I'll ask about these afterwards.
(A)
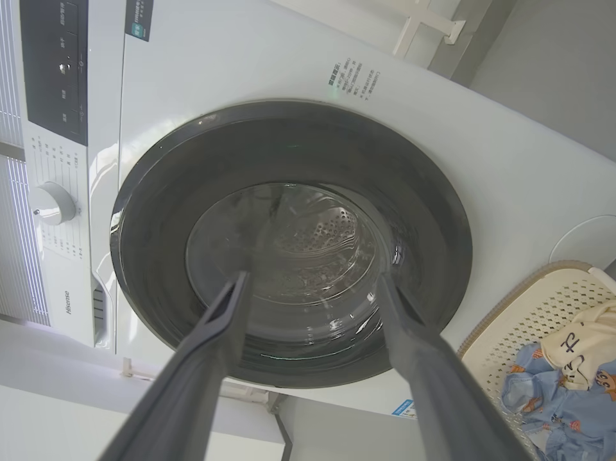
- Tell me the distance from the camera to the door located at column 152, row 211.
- Its depth is about 37 centimetres.
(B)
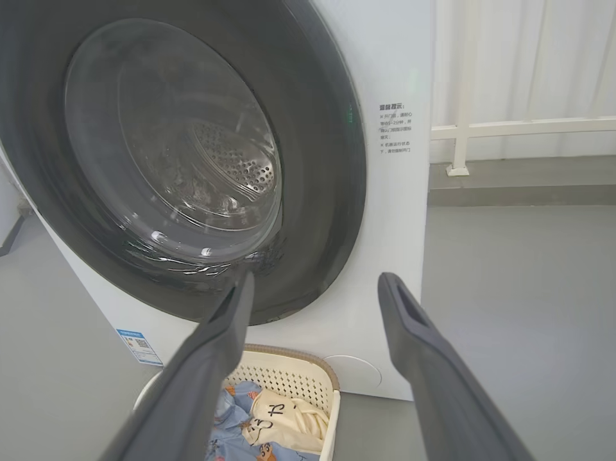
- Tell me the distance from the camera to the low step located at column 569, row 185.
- 99 centimetres or so.
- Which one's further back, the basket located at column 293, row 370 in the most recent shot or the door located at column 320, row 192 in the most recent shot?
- The basket sits farther back.
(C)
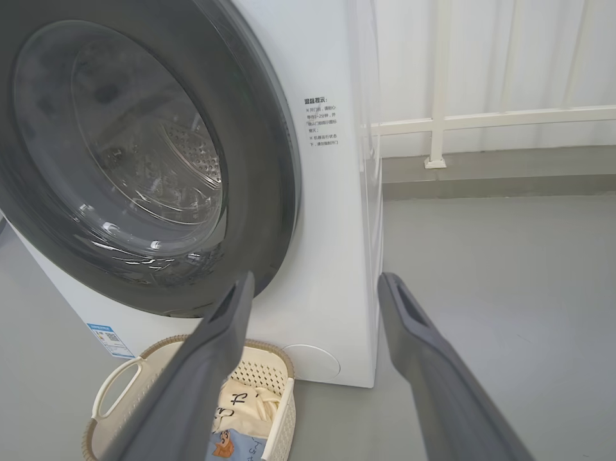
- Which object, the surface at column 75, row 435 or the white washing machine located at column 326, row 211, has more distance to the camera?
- That would be the surface at column 75, row 435.
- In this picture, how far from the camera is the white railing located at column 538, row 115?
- Somewhere near 105 centimetres.
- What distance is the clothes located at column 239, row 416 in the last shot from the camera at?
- It's 49 centimetres away.
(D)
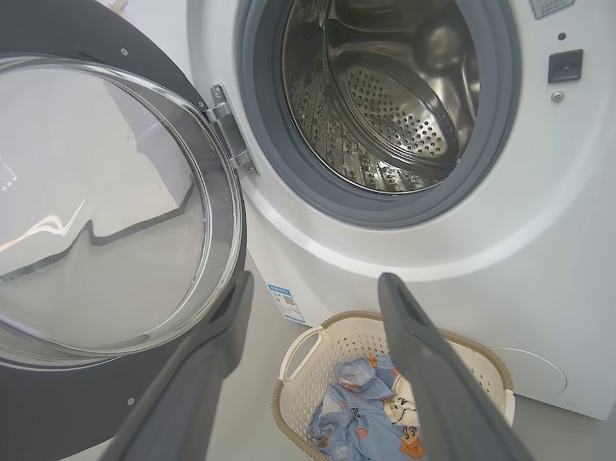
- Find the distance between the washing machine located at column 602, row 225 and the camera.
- 27 centimetres, roughly.
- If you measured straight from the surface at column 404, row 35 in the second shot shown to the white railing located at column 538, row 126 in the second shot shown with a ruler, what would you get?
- ~106 centimetres
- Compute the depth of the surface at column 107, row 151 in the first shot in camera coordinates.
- Around 37 centimetres.
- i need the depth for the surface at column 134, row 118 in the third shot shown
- Estimated at 41 centimetres.
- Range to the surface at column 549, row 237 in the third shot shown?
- That's 85 centimetres.
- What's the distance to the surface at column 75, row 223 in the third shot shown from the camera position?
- The camera is 47 centimetres from the surface at column 75, row 223 in the third shot shown.
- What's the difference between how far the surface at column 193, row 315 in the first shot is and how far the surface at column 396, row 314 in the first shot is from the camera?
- The surface at column 193, row 315 in the first shot is 39 centimetres farther back.
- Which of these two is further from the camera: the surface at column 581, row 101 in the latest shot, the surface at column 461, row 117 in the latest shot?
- The surface at column 461, row 117 in the latest shot is the farther one.
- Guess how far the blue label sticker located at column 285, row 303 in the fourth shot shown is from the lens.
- That's 69 centimetres.
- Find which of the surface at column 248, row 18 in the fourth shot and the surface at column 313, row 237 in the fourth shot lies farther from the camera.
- The surface at column 313, row 237 in the fourth shot is further away.
